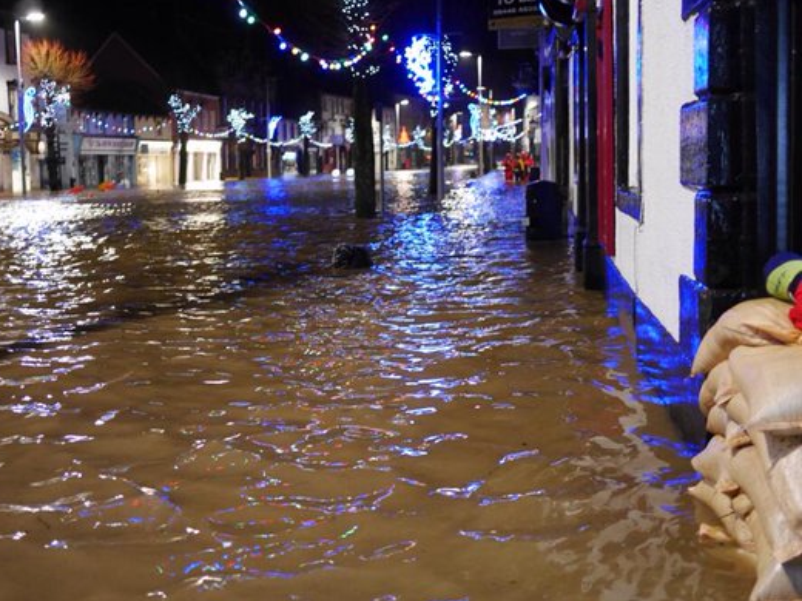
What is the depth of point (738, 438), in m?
3.646
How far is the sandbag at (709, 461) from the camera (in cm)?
395.7
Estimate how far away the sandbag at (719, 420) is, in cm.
391.4
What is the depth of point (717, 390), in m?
3.945
